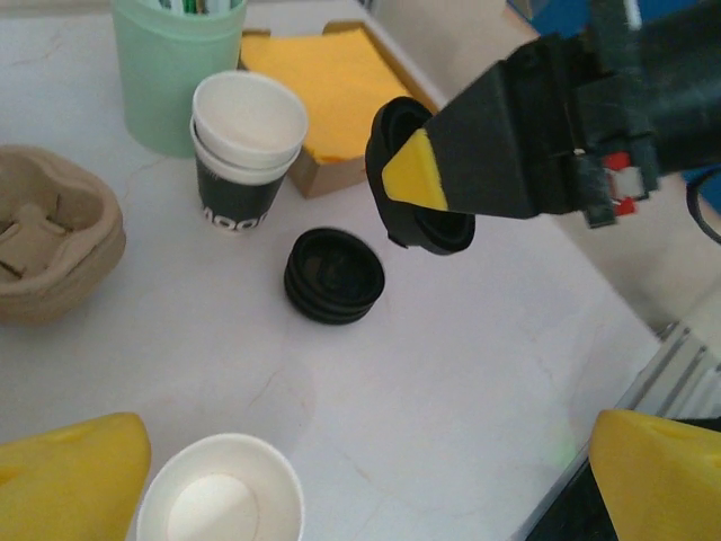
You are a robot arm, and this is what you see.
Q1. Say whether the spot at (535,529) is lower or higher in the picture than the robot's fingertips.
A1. lower

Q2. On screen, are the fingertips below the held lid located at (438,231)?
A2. yes

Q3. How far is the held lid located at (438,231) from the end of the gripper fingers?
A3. 0.145 m

